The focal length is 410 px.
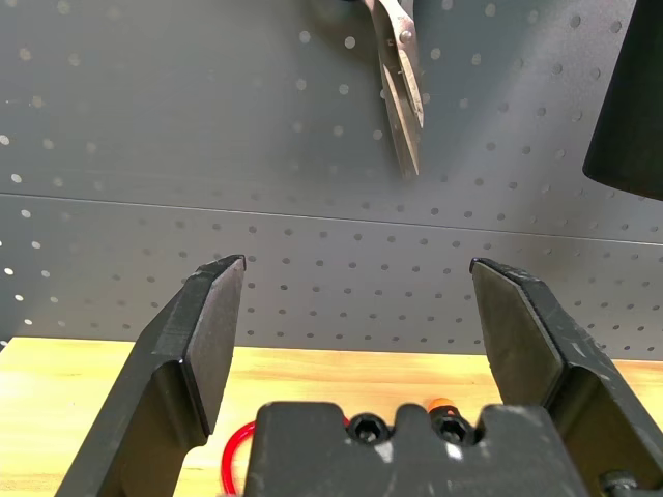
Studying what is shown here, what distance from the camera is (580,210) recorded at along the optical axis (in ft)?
0.935

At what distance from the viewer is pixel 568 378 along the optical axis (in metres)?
0.077

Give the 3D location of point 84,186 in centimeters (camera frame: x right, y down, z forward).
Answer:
(-15.0, -3.8, 24.9)

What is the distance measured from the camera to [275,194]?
0.854 feet

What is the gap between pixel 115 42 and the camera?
8.29 inches

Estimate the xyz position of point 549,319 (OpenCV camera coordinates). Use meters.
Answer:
(0.047, 0.015, 0.086)

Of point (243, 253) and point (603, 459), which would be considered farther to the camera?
point (243, 253)

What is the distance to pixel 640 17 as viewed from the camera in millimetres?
161

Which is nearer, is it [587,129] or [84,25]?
[84,25]

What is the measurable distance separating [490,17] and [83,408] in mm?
345

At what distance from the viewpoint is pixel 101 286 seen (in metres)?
0.287

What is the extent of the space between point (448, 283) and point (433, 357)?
7.7cm

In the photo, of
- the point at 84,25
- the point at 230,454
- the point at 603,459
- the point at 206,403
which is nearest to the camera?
the point at 603,459

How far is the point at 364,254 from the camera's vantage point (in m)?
0.289

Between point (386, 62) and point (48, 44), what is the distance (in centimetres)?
17.3

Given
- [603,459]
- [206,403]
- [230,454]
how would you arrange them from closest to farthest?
[603,459], [206,403], [230,454]

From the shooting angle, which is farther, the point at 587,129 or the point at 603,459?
the point at 587,129

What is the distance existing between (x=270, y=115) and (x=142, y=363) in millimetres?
186

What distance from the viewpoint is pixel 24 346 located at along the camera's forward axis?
30.6 centimetres

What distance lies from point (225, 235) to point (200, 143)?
62mm

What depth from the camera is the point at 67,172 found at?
0.800 ft

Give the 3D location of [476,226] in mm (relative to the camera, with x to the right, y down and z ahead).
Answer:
(102, -17, 286)

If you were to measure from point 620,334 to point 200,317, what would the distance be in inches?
15.33
